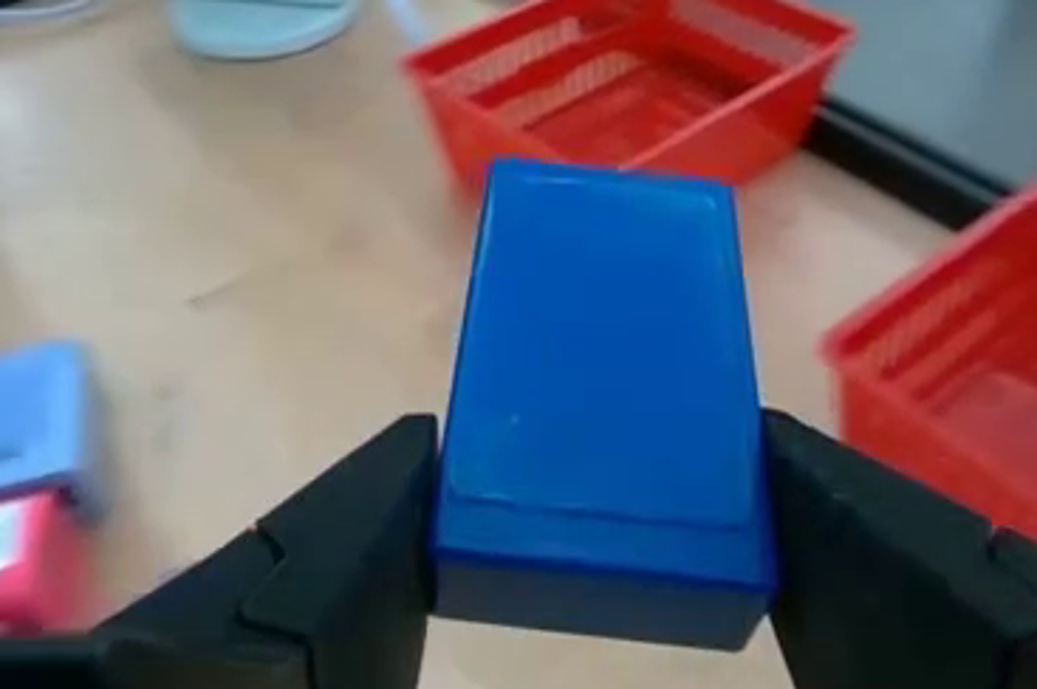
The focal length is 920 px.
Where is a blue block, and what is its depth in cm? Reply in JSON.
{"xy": [603, 509], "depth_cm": 8.5}
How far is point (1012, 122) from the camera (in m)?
1.883
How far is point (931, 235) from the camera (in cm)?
35.1
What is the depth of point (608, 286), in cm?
10.2
